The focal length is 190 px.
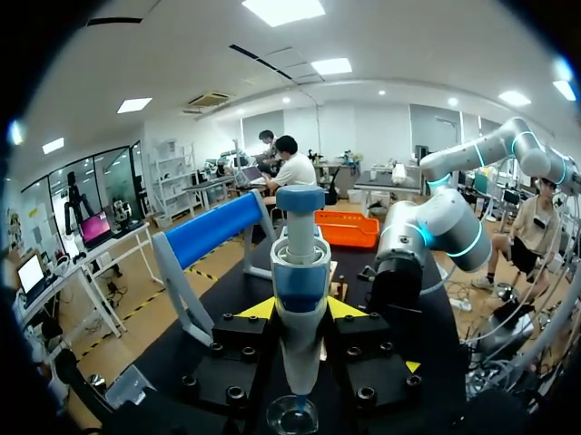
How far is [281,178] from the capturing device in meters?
2.11

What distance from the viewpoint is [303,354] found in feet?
0.35

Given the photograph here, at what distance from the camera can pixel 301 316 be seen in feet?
0.30

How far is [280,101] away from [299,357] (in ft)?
17.15

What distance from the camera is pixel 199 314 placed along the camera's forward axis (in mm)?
274

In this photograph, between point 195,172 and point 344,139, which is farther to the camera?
point 344,139

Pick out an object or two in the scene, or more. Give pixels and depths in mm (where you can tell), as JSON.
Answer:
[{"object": "beaker", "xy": [294, 414]}, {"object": "pipette", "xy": [300, 272], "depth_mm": 80}]

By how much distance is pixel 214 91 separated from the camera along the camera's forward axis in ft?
9.38

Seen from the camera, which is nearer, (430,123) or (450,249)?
(450,249)

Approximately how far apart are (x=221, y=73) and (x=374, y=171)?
9.315 ft

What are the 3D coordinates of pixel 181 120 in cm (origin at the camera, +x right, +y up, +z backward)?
(-319.1, 285.4, -388.1)

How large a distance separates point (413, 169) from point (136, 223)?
5.38 meters

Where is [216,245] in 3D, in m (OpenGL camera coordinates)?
(-0.160, -0.035, -0.346)

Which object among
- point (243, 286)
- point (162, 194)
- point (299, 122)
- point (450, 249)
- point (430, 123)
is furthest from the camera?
point (299, 122)

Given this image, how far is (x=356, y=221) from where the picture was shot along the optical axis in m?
0.81

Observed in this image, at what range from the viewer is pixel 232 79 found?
251.4 cm

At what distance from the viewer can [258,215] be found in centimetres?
47.3

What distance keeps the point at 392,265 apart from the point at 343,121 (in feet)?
17.80
